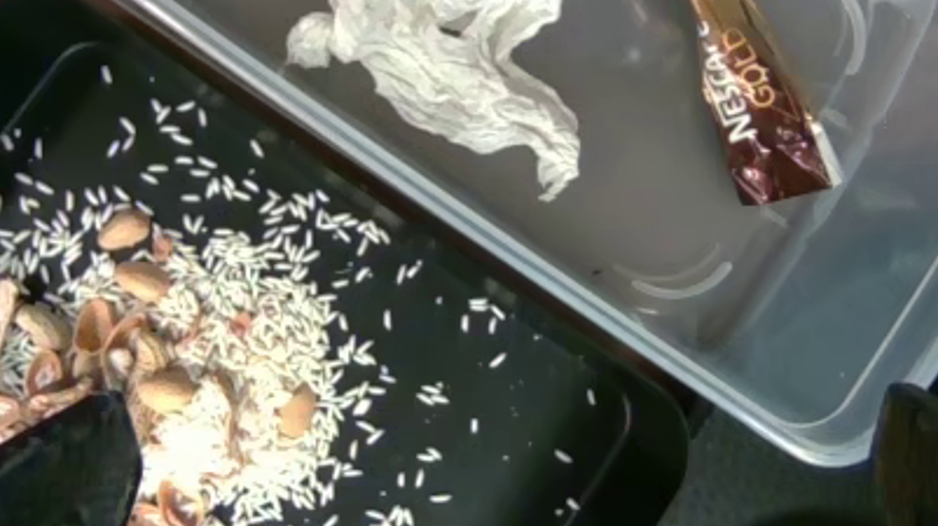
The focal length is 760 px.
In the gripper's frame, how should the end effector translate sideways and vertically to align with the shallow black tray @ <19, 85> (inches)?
It's 6.9 in left and 0.8 in down.

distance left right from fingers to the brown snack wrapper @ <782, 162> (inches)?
3.8 in right, more or less.

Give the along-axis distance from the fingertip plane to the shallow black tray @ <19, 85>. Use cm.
About 18.0 cm along the axis.

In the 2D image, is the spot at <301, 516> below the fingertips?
Yes.

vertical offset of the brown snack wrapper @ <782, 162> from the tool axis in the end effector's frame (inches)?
Move the gripper 1.9 in down.

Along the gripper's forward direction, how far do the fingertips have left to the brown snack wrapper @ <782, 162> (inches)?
Approx. 6.8 in.

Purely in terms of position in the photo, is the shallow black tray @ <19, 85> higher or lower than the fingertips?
The shallow black tray @ <19, 85> is higher in the photo.

